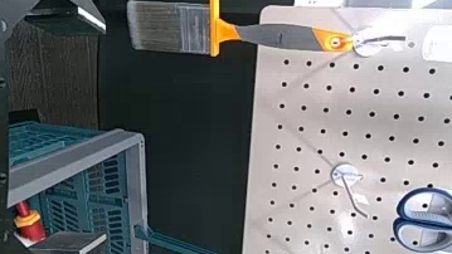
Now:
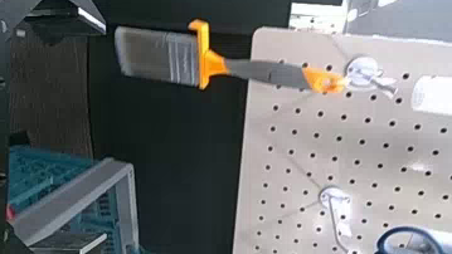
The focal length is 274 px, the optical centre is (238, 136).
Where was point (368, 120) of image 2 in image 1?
[376, 91]
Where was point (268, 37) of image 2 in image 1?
[275, 12]
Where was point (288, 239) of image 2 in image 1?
[301, 224]
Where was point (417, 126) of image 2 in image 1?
[426, 94]
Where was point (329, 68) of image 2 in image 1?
hidden
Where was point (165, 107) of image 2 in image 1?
[174, 92]
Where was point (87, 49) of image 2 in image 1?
[98, 39]
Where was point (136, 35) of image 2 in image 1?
[147, 4]
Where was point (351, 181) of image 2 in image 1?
[364, 157]
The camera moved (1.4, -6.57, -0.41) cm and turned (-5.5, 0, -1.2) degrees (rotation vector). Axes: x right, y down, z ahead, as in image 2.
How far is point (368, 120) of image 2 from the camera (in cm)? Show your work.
Match in image 1: (376, 91)
Lens distortion: small
Without the rotation = (376, 91) rotated by (5.5, 0, 1.2) degrees = (380, 66)
Parallax in y = 66 - 120 = -54 px
Pixels from centre = 66 - 136 = -70 px
Depth = (focal length * move down - pixels from centre * move ahead) / parallax = (274 * (-6.57) - (-70) * (-0.41)) / (-54) = (-1800.18 - 28.7) / (-54) = -1828.88 / (-54) = 33.9 cm
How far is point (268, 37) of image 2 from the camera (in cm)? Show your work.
Match in image 1: (275, 12)
Lens distortion: small
Without the rotation = (275, 12) rotated by (5.5, 0, 1.2) degrees = (280, -20)
Parallax in y = -20 - 37 = -57 px
Pixels from centre = -20 - 136 = -156 px
Depth = (focal length * move down - pixels from centre * move ahead) / parallax = (274 * (-6.57) - (-156) * (-0.41)) / (-57) = (-1800.18 - 63.96) / (-57) = -1864.14 / (-57) = 32.7 cm
